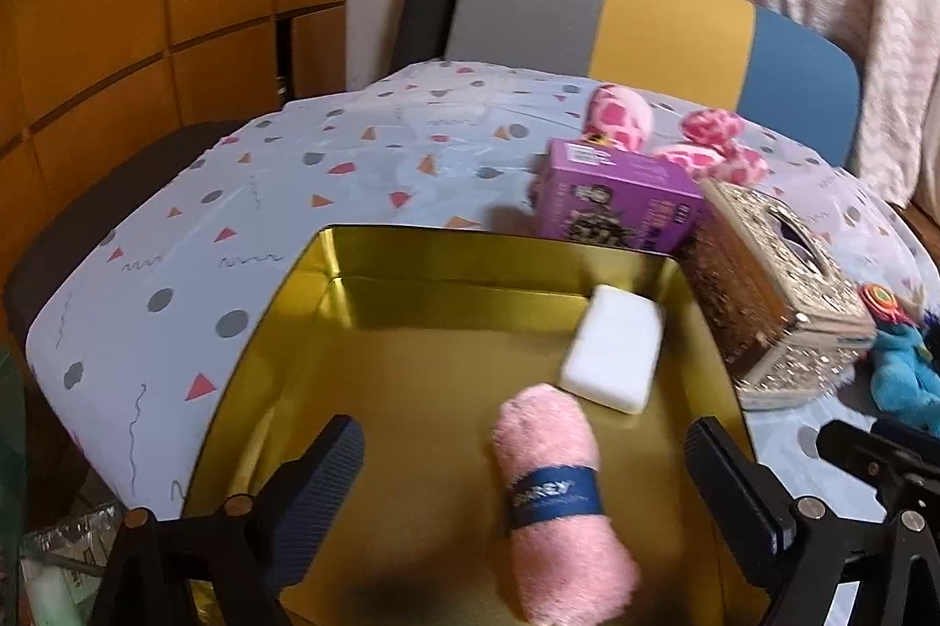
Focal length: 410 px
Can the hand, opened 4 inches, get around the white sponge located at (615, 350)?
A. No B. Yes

B

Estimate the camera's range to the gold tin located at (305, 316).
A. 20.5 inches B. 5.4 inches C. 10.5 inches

C

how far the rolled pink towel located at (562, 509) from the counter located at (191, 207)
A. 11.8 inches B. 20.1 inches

B

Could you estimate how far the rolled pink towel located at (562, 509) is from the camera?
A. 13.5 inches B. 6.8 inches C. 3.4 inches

B

